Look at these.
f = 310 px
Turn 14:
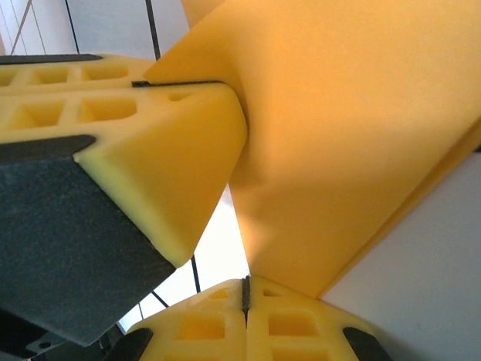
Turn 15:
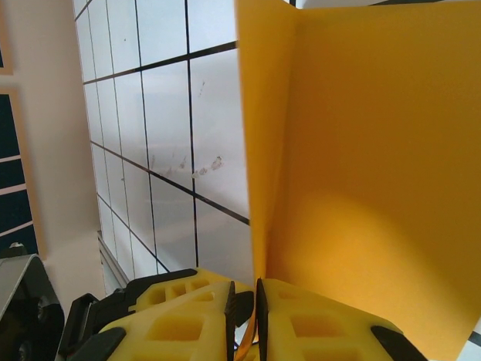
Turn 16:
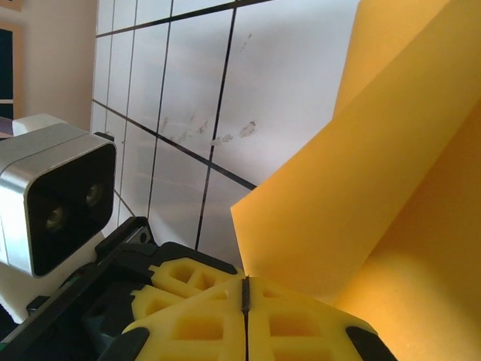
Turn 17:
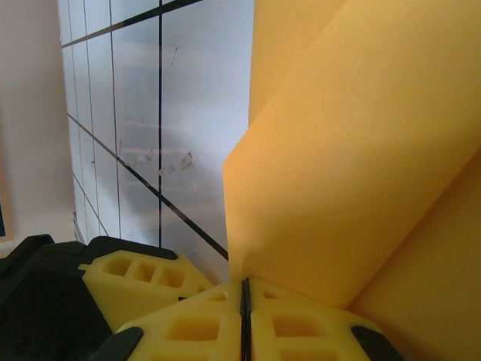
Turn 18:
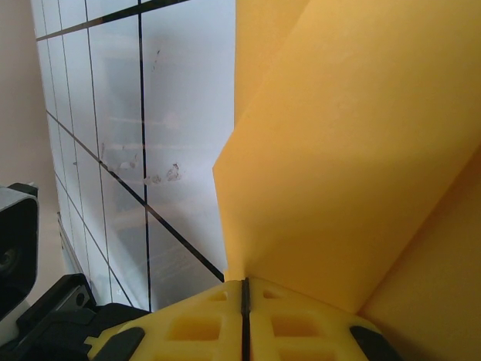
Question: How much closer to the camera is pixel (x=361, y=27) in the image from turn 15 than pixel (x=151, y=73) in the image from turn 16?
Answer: 0.194 meters

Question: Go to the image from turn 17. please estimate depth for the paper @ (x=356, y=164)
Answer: 0.061 meters

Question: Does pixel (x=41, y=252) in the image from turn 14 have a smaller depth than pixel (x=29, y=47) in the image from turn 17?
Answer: yes

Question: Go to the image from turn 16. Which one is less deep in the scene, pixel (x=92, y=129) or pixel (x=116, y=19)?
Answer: pixel (x=116, y=19)

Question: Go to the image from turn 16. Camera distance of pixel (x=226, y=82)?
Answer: 0.192 meters

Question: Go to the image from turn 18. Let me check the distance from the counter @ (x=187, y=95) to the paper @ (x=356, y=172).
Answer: 0.077 meters

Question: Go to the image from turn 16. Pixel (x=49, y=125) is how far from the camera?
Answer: 0.111 meters

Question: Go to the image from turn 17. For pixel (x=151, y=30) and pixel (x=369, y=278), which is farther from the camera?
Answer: pixel (x=151, y=30)

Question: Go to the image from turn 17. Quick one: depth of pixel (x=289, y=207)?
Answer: 0.074 meters

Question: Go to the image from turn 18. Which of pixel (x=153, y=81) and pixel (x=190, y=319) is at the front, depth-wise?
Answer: pixel (x=190, y=319)

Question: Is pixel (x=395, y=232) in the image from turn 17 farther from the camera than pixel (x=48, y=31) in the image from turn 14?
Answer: no

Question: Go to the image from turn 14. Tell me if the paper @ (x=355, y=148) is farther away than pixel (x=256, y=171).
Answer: no

